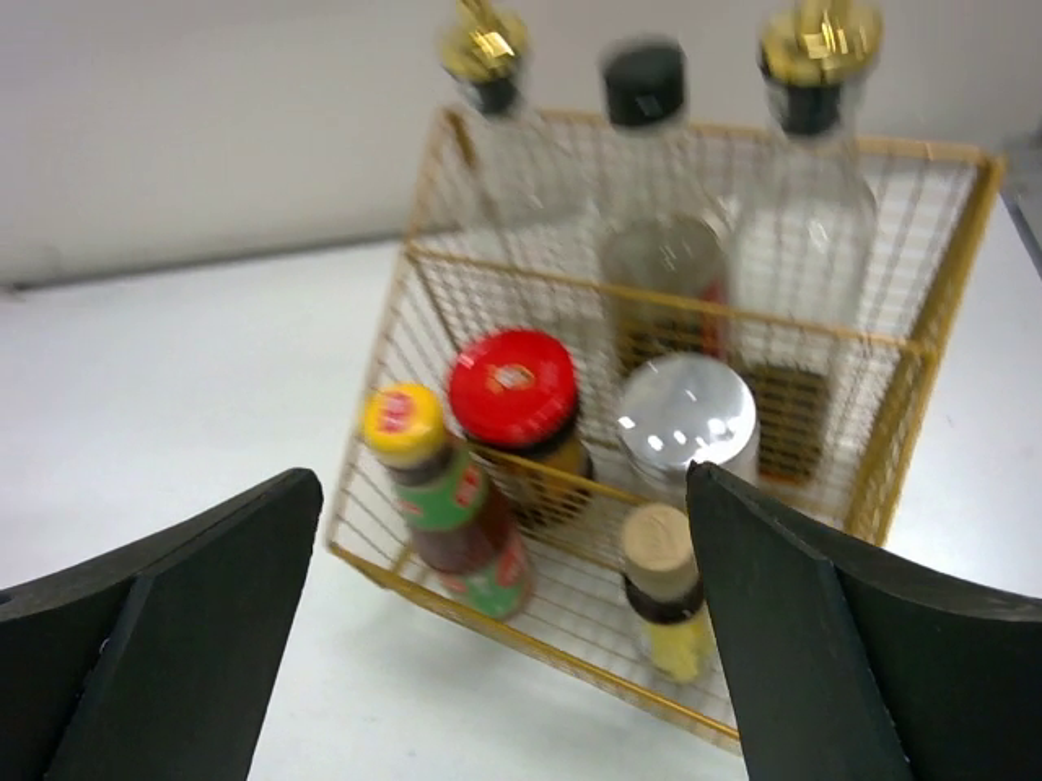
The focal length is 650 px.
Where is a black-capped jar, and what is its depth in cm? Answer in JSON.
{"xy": [647, 83], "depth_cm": 22.9}
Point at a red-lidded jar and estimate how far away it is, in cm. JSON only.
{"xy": [513, 389], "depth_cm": 31.3}
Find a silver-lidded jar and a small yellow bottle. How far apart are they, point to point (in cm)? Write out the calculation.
Silver-lidded jar: pixel (687, 412), depth: about 26.6 cm
Small yellow bottle: pixel (660, 594), depth: about 24.8 cm
Gap in the image plane: about 7.2 cm
Depth gap = 26.6 - 24.8 = 1.8 cm
Distance = sqrt(gap in the image plane^2 + depth gap^2) = sqrt(7.2^2 + 1.8^2) = 7.4 cm
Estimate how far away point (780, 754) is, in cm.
9.7
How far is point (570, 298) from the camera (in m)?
0.316
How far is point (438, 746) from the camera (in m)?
0.391
